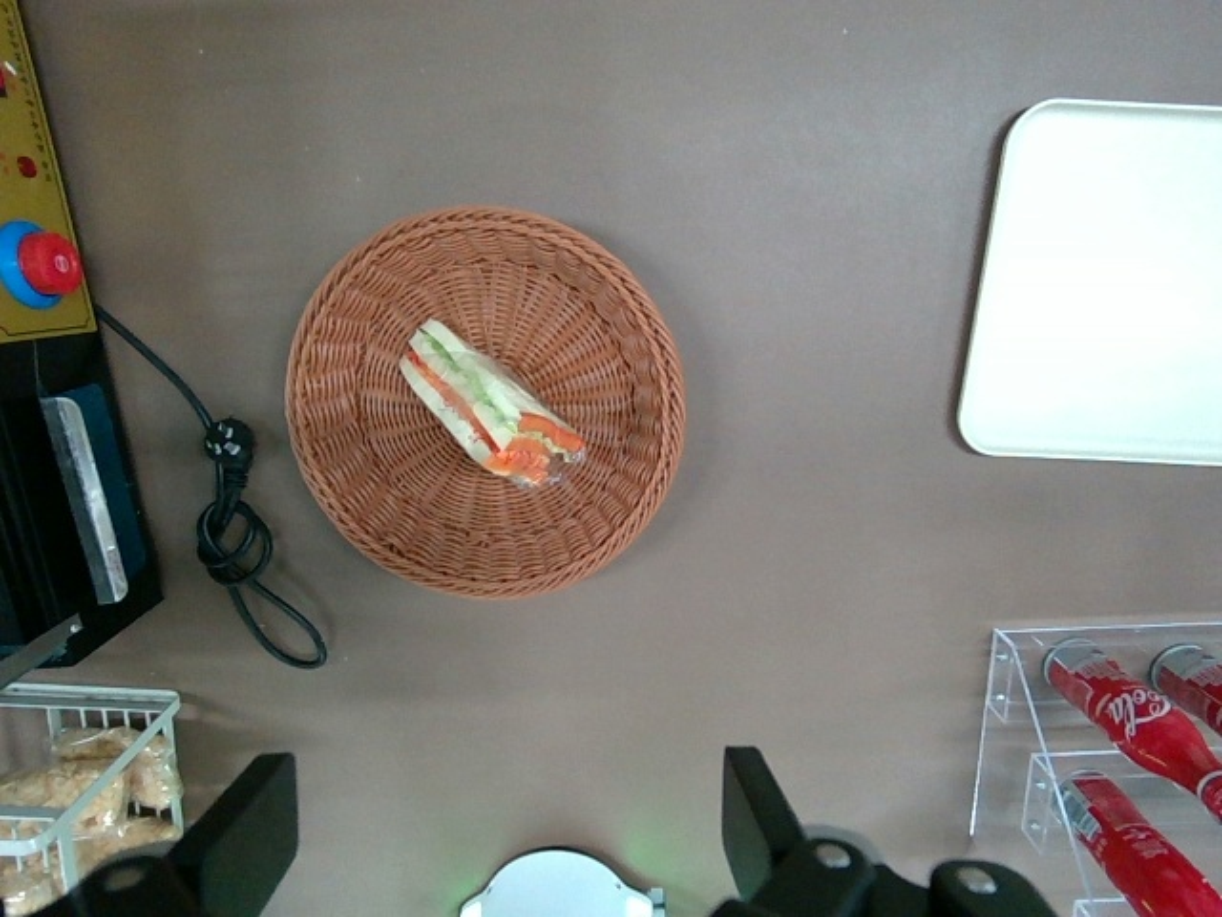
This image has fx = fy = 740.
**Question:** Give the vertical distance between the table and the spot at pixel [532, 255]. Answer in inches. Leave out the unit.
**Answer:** 1.1

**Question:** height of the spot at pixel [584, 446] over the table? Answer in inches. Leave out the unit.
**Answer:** 0.9

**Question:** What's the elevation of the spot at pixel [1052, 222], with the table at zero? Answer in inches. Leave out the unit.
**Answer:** 0.0

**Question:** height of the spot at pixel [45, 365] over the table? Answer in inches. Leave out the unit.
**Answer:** 2.9

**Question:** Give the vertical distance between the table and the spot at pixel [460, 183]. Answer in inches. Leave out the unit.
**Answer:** 0.0

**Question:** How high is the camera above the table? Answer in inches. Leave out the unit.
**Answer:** 23.3

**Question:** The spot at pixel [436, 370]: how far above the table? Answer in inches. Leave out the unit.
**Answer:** 1.1

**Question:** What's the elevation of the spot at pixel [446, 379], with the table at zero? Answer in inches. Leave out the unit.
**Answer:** 1.4

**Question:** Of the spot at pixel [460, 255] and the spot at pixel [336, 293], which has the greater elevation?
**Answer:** spot at pixel [336, 293]

